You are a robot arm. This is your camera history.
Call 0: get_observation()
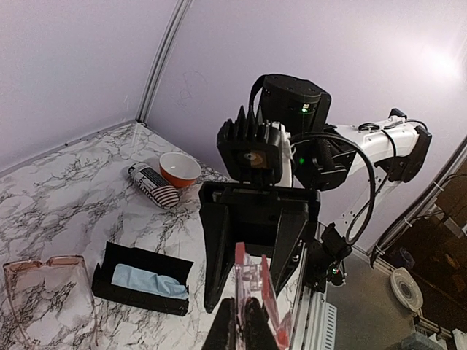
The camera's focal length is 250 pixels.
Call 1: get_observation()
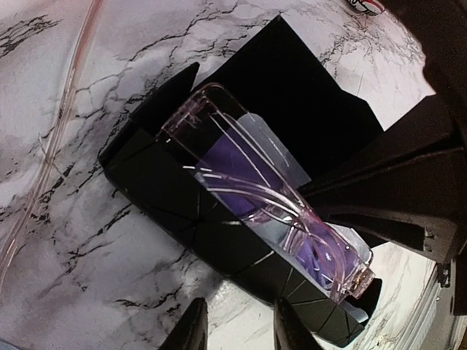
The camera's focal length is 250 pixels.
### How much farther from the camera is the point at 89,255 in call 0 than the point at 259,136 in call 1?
27.5 cm

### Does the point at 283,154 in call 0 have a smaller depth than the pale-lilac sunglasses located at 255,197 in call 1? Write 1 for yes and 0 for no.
0

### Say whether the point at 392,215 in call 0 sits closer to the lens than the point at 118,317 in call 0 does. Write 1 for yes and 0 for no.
0

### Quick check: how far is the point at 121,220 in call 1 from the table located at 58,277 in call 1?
roughly 3.8 cm

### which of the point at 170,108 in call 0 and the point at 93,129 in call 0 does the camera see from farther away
the point at 170,108 in call 0

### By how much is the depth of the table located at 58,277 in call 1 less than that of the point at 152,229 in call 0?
42.6 cm

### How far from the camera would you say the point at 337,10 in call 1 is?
roughly 19.8 cm

